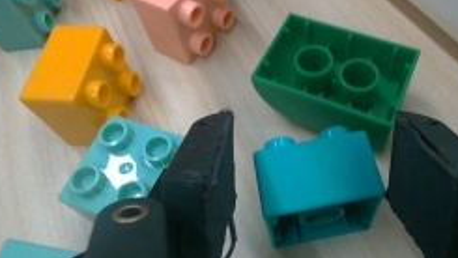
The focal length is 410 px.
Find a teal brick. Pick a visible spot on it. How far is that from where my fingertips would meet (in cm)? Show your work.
Where the fingertips would meet: at (310, 139), depth ≈ 11.2 cm
Teal brick: at (316, 184), depth ≈ 9.3 cm
Ahead = object depth - fingertip depth = 9.3 - 11.2 = -1.9 cm
Right of the fingertips ≈ 0.0 cm
Down from the fingertips ≈ 0.9 cm
Straight-line distance = √(ahead² + right² + down²) = √((-1.9)² + 0.0² + 0.9²) = 2.1 cm
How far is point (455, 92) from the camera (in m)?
0.154
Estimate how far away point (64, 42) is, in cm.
13.7
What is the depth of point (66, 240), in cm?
13.3
